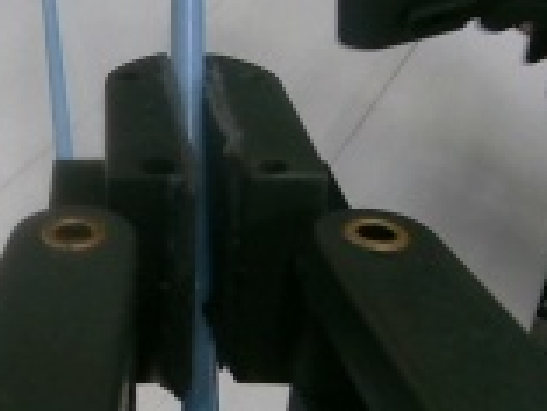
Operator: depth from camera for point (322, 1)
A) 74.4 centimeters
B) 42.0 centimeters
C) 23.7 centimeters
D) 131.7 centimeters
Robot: B)
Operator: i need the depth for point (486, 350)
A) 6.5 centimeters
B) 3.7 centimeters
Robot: A)
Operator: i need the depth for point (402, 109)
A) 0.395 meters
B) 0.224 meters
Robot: A)
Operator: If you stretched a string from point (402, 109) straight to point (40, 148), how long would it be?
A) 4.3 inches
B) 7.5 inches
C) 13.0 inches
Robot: B)
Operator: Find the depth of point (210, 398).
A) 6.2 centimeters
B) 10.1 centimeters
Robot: B)
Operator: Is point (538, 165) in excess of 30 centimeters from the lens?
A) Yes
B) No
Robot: A)
